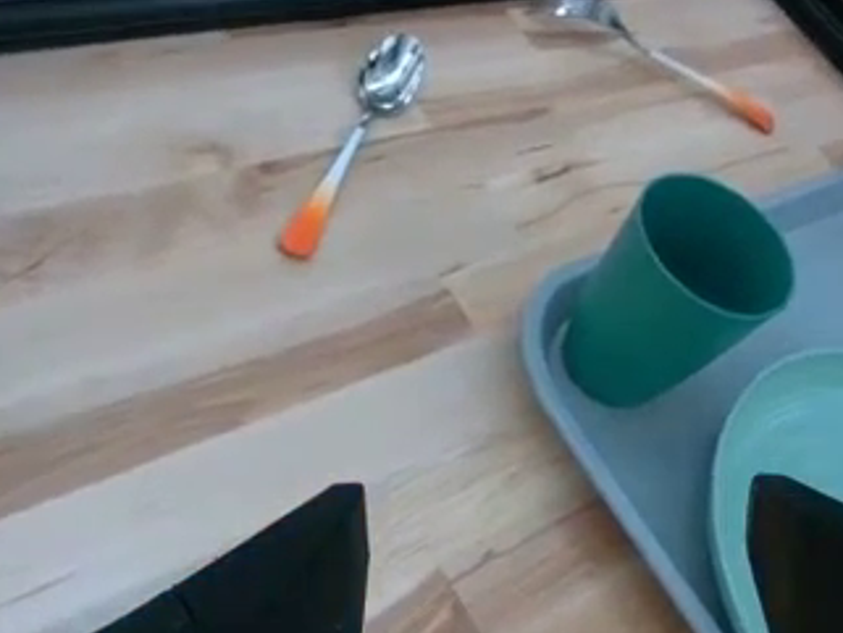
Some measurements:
### Please estimate the real-world length of the cup @ [694, 308], taking its longest visible dimension. Roughly is fine. Tell me briefly.
Taking its longest dimension, the cup @ [694, 308] measures about 4 in.

### How far should the jaws open to grab the cup @ [694, 308]? Roughly is fine. Tell me briefly.
The width of the cup @ [694, 308] is 3 in.

### Which has the larger distance to the camera, the cup @ [694, 308] or the spoon @ [392, 72]? Use a full sentence.
Ranking the cup @ [694, 308] and the spoon @ [392, 72] by depth, the farther comes out as the spoon.

